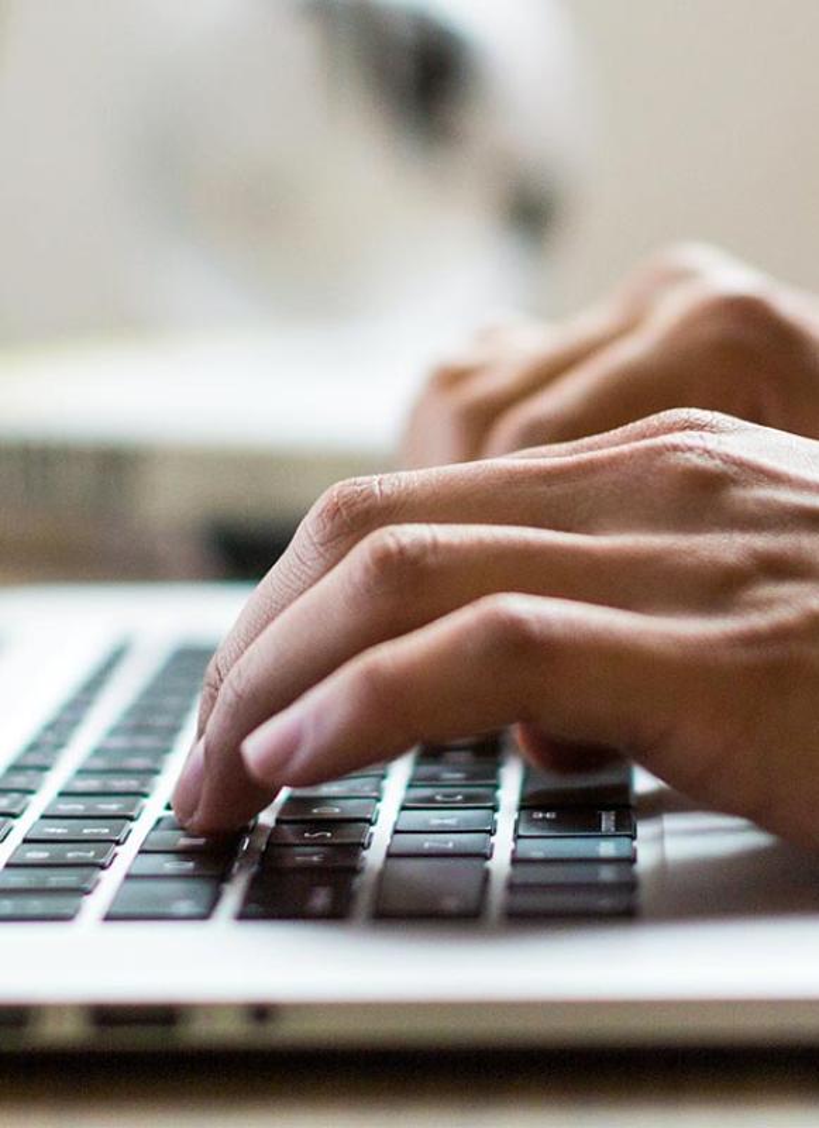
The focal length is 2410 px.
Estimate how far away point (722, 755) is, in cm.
31.2
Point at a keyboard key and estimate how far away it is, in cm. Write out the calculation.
Position in the image: (570, 903)
Edge pixels: (506, 903), (635, 901)
Span in pixels = √((635 − 506)² + (903 − 901)²) = 129 px
Actual span ≈ 1.6 cm
Distance = focal length × actual span ÷ span in pixels = 2410 × 1.6 ÷ 129 = 29.9 cm
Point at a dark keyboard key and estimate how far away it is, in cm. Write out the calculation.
Position in the image: (573, 873)
Edge pixels: (509, 876), (635, 873)
Span in pixels = √((635 − 509)² + (876 − 873)²) = 126 px
Actual span ≈ 1.6 cm
Distance = focal length × actual span ÷ span in pixels = 2410 × 1.6 ÷ 126 = 30.6 cm
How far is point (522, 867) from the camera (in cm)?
31.1
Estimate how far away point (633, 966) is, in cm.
28.2
